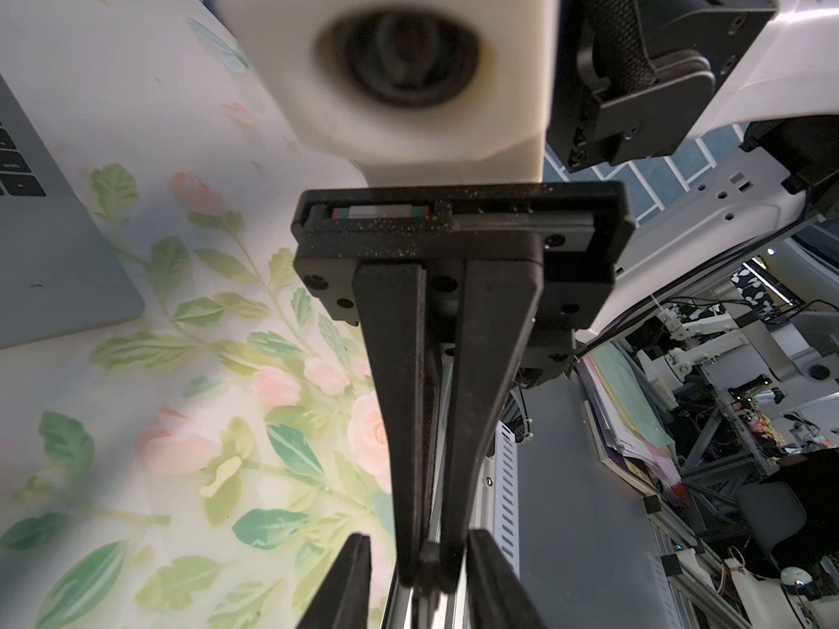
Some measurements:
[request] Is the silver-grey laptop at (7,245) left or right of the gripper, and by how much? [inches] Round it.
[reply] left by 9 inches
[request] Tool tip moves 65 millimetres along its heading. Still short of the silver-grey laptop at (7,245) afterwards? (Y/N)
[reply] Y
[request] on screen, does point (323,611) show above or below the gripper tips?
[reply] below
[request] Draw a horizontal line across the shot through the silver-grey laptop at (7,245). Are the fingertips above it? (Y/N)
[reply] N
